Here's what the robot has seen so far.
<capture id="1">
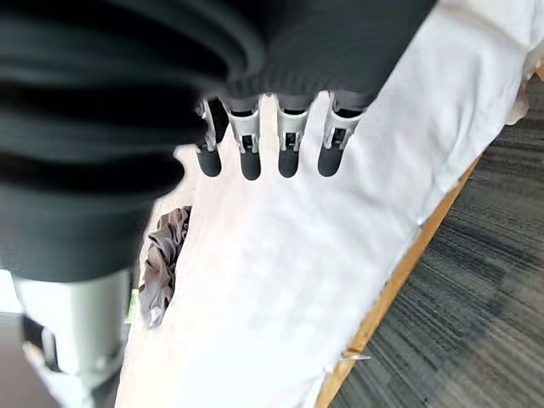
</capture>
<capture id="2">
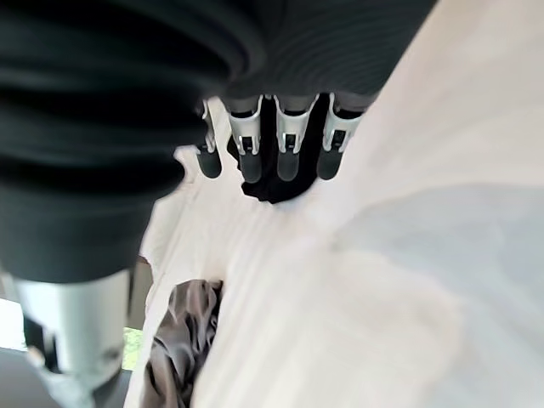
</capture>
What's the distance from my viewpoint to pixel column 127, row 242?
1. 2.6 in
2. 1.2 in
1
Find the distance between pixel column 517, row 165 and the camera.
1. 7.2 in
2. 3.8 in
2
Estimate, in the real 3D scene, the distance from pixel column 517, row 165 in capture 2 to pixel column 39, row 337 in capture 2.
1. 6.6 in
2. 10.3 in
1
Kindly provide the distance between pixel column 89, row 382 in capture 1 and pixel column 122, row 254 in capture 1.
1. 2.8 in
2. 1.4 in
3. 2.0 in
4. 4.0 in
1
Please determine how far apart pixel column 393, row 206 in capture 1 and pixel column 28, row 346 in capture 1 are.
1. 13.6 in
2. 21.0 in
1
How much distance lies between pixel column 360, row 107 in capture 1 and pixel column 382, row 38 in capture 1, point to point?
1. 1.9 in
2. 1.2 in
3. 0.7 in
1
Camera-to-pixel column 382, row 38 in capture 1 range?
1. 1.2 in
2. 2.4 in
2
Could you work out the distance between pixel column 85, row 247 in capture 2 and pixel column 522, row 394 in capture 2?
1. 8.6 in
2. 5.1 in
2
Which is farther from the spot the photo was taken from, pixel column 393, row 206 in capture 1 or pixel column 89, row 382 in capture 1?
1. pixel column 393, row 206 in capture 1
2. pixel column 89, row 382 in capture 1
1
